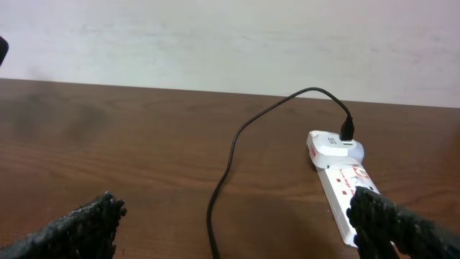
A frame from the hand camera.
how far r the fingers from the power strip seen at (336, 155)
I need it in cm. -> 26.7 cm
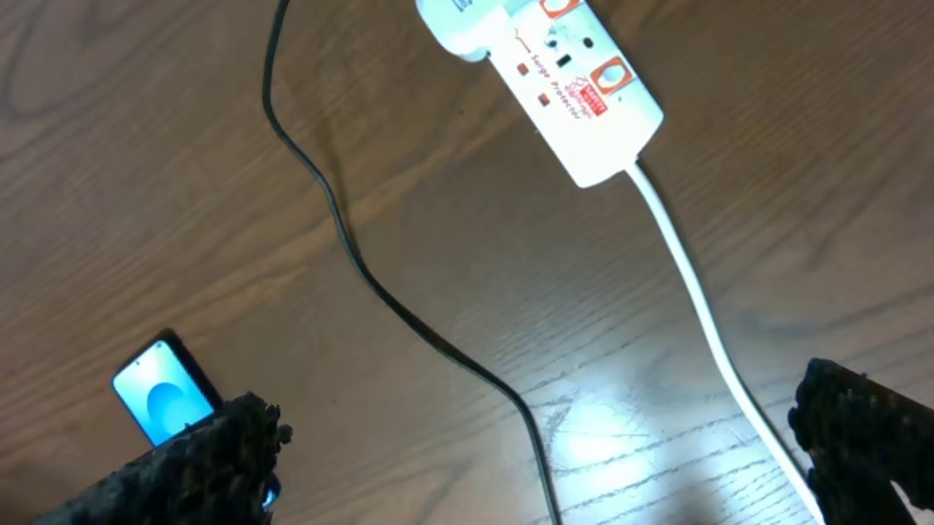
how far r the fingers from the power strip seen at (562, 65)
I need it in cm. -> 25.3 cm
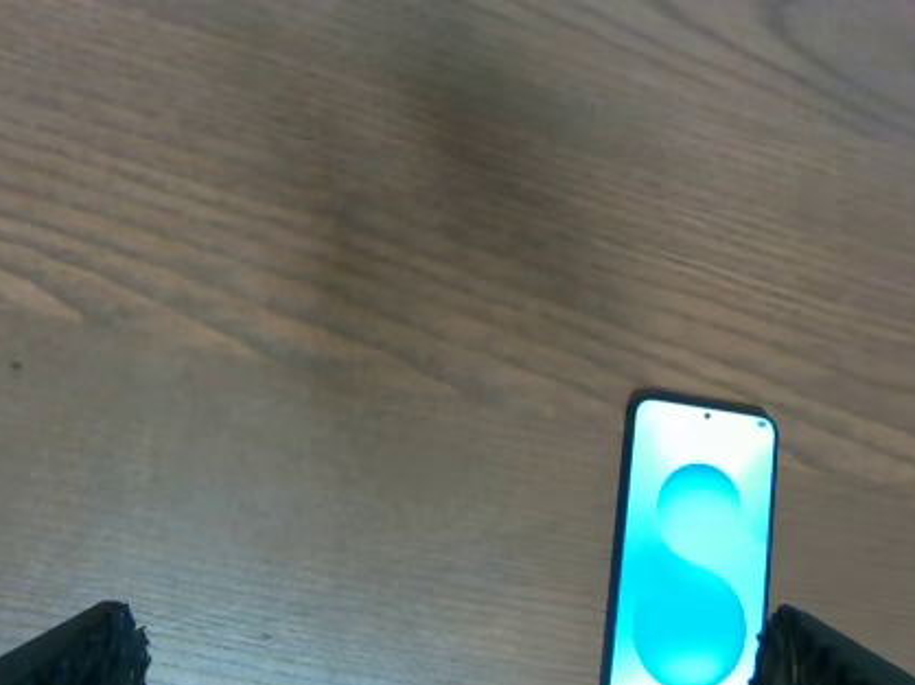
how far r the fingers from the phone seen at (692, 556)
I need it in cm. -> 25.4 cm
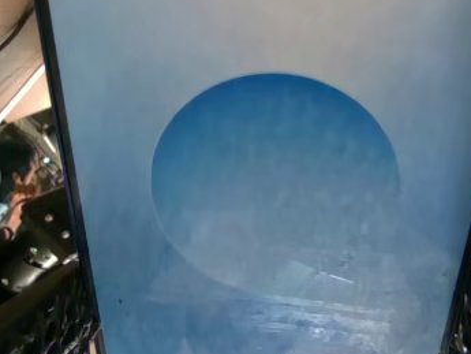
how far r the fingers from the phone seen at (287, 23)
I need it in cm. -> 5.7 cm
